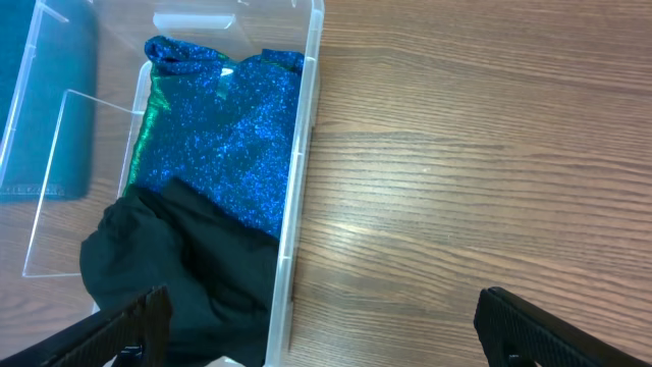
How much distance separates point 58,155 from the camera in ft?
1.216

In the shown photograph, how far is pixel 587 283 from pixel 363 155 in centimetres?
27.4

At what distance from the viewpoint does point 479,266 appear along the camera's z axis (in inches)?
14.18

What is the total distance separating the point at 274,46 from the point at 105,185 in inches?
11.15

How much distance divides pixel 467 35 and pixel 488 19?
0.032 m

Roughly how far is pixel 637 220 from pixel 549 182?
0.093 metres

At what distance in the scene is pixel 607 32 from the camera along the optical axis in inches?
14.95

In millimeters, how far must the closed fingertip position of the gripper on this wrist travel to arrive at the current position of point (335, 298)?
295

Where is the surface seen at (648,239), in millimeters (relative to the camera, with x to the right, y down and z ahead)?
(341, 60, 344)

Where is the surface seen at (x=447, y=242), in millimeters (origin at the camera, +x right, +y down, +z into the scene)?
(139, 67, 368)

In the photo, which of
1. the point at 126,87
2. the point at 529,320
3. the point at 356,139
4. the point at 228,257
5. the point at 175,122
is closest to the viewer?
the point at 529,320

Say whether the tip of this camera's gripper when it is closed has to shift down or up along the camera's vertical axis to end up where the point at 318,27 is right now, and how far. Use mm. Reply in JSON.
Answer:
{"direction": "up", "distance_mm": 165}

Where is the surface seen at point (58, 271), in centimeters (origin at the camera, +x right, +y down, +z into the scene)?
(-33.7, 11.4, 41.7)

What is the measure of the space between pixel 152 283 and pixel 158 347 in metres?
0.290

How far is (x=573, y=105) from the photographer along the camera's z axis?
0.373 metres

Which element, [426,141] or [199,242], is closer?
[199,242]

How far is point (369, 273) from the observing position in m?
0.373

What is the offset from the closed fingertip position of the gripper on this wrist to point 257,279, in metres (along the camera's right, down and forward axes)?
(-0.066, 0.064, 0.240)

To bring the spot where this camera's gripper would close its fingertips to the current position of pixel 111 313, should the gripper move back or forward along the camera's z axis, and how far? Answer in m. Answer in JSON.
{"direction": "back", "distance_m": 0.023}

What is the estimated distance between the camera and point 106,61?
452mm

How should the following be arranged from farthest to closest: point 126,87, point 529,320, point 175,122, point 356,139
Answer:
point 126,87
point 356,139
point 175,122
point 529,320

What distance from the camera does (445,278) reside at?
14.26 inches

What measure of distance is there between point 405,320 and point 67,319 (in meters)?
0.411

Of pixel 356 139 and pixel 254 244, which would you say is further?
pixel 356 139

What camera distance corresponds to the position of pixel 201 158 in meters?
0.356

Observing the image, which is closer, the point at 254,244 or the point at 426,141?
the point at 254,244

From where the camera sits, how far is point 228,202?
0.352 m
